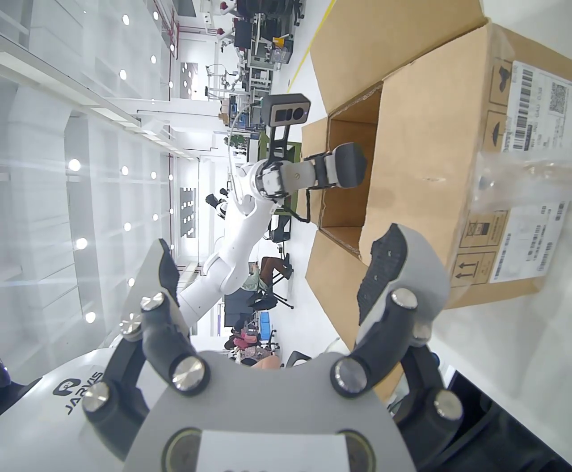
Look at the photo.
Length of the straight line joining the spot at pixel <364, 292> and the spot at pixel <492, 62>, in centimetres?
~19.1cm
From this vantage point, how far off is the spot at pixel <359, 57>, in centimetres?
~26.3cm
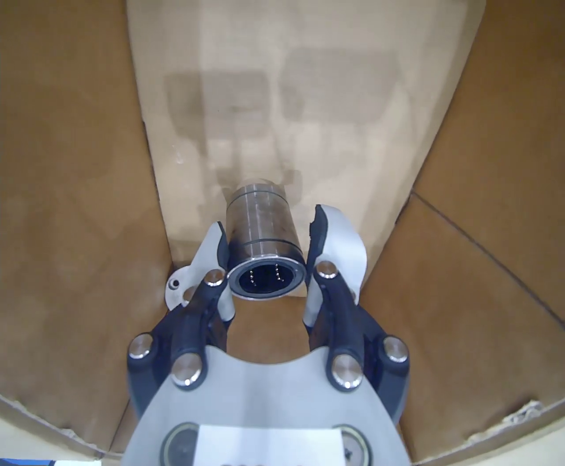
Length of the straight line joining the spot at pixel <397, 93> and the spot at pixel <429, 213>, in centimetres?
~8.9cm
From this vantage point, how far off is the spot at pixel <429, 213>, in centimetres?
~15.3cm
